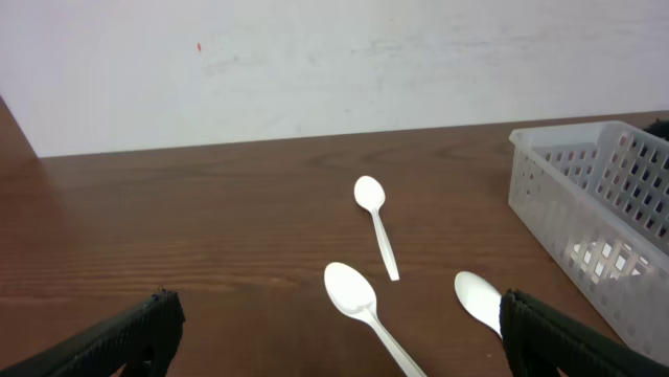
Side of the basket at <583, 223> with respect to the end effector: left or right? Right
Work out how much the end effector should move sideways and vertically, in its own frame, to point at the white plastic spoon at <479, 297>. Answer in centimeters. 12.2 cm right and 13.7 cm down
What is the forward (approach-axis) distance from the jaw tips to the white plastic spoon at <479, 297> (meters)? Around 0.147 m
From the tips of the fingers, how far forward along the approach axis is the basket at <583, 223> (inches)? Around 6.4 in
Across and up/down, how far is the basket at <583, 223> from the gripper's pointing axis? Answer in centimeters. 20.1 cm right and 7.3 cm down
